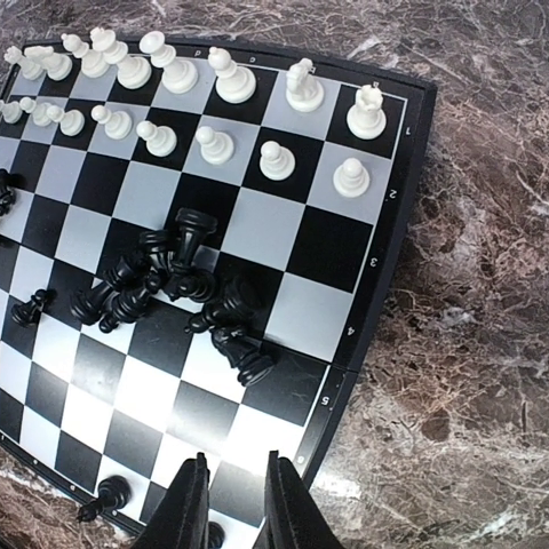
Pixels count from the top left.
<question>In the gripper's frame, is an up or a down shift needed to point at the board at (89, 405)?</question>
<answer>Down</answer>
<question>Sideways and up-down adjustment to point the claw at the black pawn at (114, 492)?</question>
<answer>7 cm left; 10 cm down</answer>
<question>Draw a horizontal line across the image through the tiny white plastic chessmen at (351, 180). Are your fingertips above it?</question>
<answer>No</answer>
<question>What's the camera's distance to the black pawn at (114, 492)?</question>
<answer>19 cm</answer>
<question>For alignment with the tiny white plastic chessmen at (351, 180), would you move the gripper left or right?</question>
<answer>Right</answer>
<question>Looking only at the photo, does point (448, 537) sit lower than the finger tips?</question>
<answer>Yes</answer>
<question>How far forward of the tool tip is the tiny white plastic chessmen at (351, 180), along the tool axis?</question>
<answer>10 cm</answer>
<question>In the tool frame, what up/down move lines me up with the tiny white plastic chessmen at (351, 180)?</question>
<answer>6 cm up</answer>
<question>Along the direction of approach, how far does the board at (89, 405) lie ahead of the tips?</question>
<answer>9 cm</answer>
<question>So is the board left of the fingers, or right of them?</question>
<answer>Left</answer>
